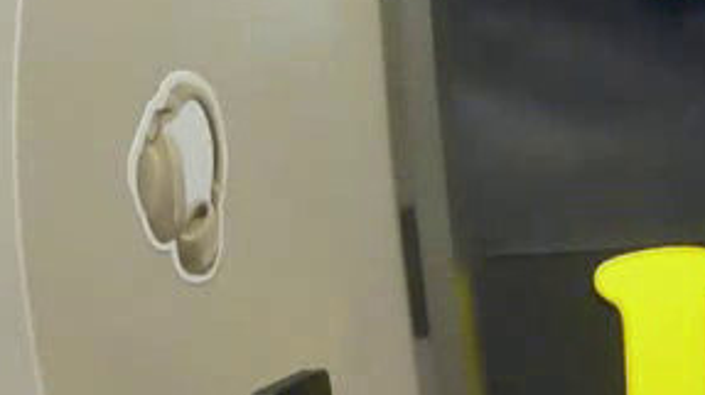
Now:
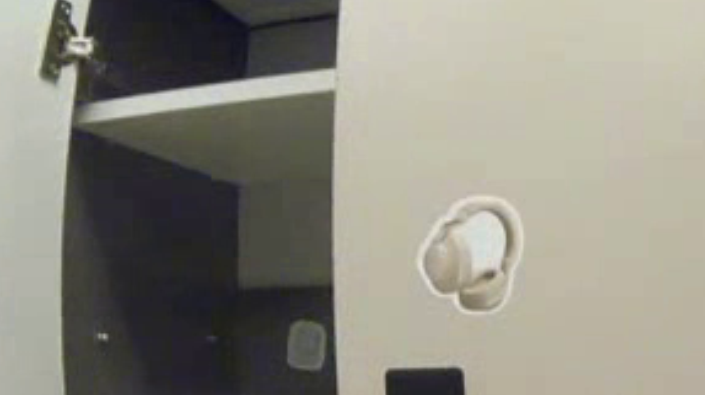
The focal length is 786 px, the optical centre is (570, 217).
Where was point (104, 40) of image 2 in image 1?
out of view
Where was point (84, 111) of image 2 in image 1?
out of view
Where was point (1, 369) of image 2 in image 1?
out of view
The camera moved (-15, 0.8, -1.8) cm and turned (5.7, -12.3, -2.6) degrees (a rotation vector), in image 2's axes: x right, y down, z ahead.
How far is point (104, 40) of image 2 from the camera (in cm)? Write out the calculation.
In image 1: out of view, so can't triangulate
Depth ≈ 48.7 cm
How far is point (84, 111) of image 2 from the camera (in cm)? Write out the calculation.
In image 1: out of view, so can't triangulate
Depth ≈ 46.6 cm
